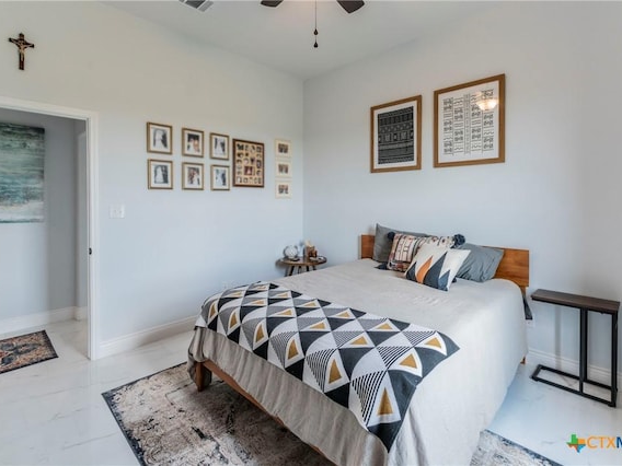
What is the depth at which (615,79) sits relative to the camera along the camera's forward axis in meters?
2.16

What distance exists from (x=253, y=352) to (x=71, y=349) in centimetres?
222

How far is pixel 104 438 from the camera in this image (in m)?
1.78

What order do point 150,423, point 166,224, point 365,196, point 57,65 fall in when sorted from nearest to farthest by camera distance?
point 150,423, point 57,65, point 166,224, point 365,196

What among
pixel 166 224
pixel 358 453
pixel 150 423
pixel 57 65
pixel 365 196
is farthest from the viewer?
pixel 365 196

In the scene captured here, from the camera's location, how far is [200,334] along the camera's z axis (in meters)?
2.10

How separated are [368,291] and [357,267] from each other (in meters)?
0.81

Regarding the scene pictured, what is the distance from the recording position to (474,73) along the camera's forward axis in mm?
2776

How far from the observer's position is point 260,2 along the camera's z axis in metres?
2.56

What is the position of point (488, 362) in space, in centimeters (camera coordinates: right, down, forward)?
(94, 68, 170)

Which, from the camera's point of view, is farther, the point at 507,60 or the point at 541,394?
the point at 507,60

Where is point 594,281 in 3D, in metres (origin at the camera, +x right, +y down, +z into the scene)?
(1.99, 0.34, 2.29)

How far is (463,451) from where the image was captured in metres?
1.37

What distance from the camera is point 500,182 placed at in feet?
8.78

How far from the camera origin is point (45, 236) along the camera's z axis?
11.3 ft

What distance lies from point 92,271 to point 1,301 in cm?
145

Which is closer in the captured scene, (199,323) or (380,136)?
(199,323)

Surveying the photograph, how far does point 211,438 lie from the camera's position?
1766 mm

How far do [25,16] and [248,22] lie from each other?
5.28ft

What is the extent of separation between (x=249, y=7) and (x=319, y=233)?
247 centimetres

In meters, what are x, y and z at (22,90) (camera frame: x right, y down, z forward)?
(-2.05, -1.01, 2.29)

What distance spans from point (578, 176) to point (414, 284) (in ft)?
4.61

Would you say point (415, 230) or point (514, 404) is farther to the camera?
point (415, 230)
